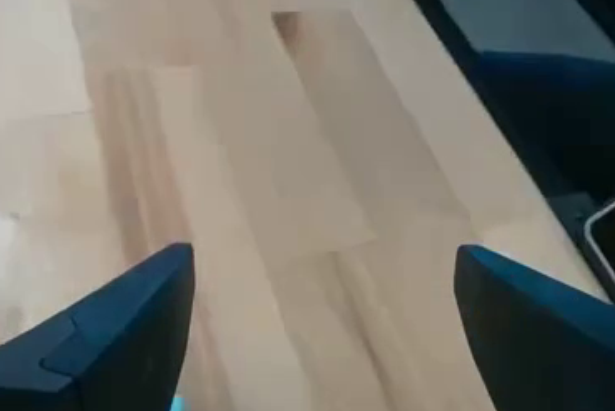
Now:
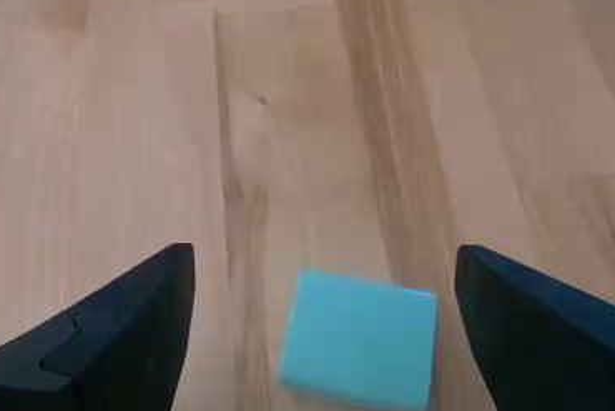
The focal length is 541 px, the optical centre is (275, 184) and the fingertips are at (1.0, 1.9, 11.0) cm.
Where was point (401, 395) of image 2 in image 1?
out of view
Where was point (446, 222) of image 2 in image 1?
[202, 319]
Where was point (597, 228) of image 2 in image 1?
[335, 300]
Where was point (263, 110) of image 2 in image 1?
[15, 227]
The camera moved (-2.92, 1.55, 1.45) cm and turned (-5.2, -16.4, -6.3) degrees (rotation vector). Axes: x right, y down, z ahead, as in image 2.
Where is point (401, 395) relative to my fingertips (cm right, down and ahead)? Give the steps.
Same point in image 1: out of view, so can't triangulate
Depth ~ 12.6 cm
Right of the camera = (x - centre x) * depth / focal length = (401 - 275) * 12.6 / 541 = 2.9 cm
Down from the camera = (y - centre y) * depth / focal length = (395 - 184) * 12.6 / 541 = 4.9 cm
Offset = (right, down, depth) - fingertips = (2.9, 4.9, 12.6) - (1.0, 1.9, 11.0) = (1.9, 3.0, 1.6) cm
If I closed now, would that point be between the fingertips? no
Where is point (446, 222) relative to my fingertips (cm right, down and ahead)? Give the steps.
Same point in image 1: (202, 319)
Lens distortion: small
Corrected for the turn = (202, 319) rotated by (5.2, 16.4, 6.3) degrees = (346, 267)
Shift in x = 346 - 446 = -100 px
Pixels from centre = 346 - 275 = 71 px
Depth = (focal length * move right - pixels from centre * move ahead) / shift = (541 * (-2.92) - 71 * 1.45) / (-100) = (-1579.72 - 102.95) / (-100) = -1682.67 / (-100) = 16.8 cm
Right of the camera = (x - centre x) * depth / focal length = (446 - 275) * 16.8 / 541 = 5.3 cm
Down from the camera = (y - centre y) * depth / focal length = (222 - 184) * 16.8 / 541 = 1.2 cm
Offset = (right, down, depth) - fingertips = (5.3, 1.2, 16.8) - (1.0, 1.9, 11.0) = (4.3, -0.7, 5.8) cm
If I closed now, would that point be between the fingertips? no
